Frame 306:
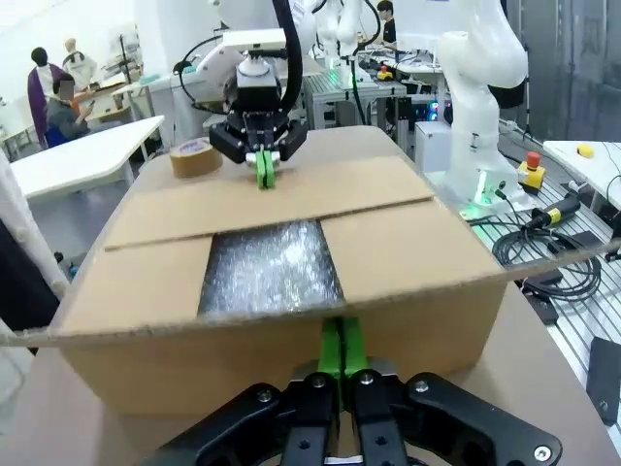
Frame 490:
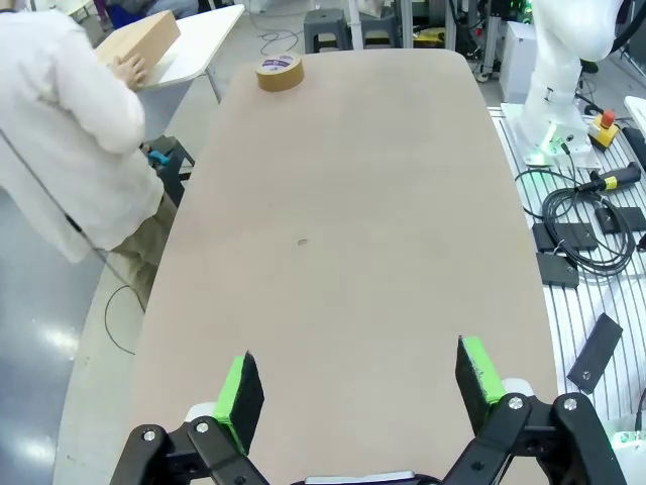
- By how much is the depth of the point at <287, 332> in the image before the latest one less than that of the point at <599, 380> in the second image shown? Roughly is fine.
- 250 millimetres
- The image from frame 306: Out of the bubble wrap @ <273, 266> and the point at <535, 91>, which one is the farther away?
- The point at <535, 91>
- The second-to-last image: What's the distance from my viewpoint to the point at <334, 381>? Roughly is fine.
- About 106 millimetres
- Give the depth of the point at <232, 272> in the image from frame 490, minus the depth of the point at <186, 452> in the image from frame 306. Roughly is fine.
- 468 millimetres
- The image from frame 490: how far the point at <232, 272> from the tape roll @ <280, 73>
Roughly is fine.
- About 473 millimetres
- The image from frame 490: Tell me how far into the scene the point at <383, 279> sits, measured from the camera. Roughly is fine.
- About 502 millimetres
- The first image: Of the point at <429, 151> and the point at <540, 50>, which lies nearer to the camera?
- The point at <429, 151>
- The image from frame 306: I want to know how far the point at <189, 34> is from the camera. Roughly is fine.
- About 3393 millimetres
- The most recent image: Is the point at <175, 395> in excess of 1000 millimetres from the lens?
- No
